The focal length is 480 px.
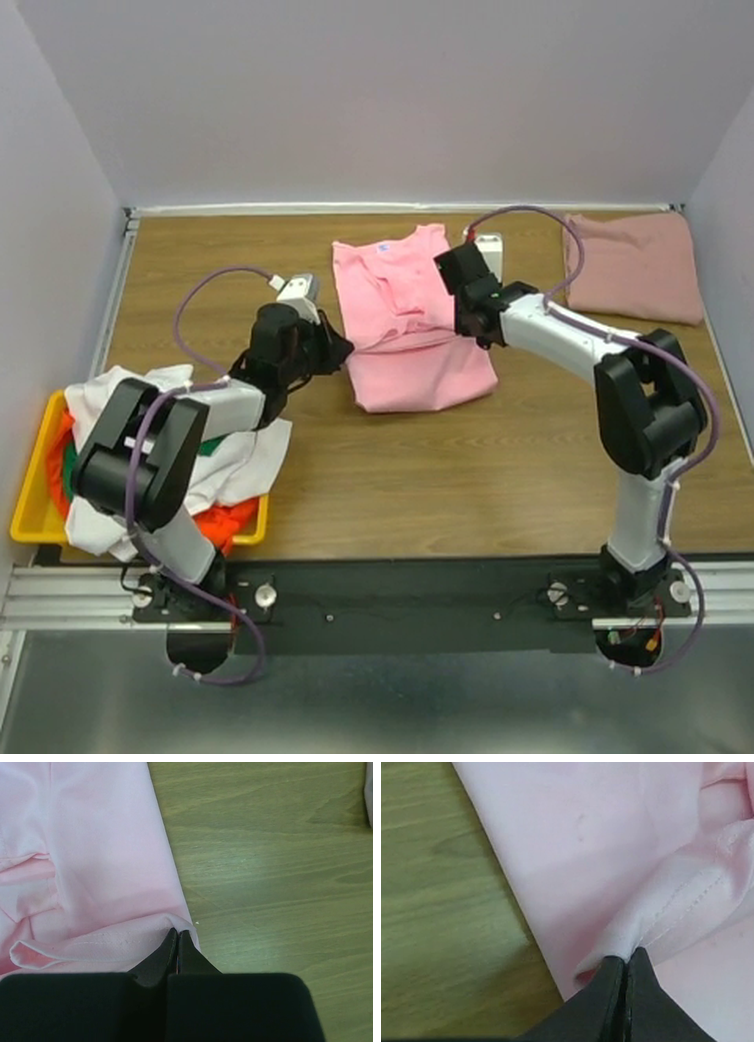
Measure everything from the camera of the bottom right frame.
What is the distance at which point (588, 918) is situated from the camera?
0.210m

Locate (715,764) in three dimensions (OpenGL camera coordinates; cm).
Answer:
(7.8, 7.3, -24.3)

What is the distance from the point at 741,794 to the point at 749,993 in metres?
0.110

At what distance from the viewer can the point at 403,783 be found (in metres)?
0.201

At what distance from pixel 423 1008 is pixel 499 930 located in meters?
0.041

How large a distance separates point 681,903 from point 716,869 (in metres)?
0.022

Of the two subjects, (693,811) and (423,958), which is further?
(693,811)

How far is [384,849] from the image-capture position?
0.195 m

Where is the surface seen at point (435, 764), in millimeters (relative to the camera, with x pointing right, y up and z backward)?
(-53, 57, -207)

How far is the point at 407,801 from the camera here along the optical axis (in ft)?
0.658

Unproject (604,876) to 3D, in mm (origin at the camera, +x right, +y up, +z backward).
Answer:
(17, 12, -216)

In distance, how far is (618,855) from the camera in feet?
0.721

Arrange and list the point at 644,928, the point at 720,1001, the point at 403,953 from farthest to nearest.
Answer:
the point at 720,1001 → the point at 403,953 → the point at 644,928

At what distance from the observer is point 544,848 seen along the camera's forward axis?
0.210 meters

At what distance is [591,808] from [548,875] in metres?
0.038

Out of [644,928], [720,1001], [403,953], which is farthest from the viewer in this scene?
[720,1001]

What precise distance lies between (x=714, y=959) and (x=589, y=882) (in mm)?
67

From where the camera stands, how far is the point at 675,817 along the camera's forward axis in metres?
0.231

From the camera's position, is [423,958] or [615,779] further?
[615,779]

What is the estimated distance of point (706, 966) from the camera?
213mm

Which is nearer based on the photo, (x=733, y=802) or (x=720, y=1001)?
(x=720, y=1001)

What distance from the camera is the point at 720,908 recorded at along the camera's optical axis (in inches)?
6.41

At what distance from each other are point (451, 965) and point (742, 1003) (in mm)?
130
